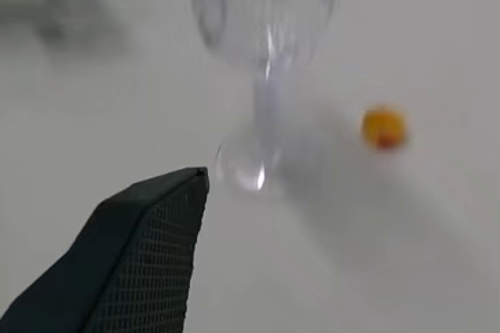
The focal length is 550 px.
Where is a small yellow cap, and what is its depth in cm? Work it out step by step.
Position in the image: (380, 127)
Endpoints: (361, 128), (407, 128)
Size in the image = 407 - 361 = 46 px
Physical size ~ 3.1 cm
Distance from the camera = focal length * physical size / size in the image = 550 * 3.1 / 46 = 37.1 cm
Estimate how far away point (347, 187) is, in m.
0.352
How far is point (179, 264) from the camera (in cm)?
8.7
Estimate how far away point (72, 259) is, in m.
0.065
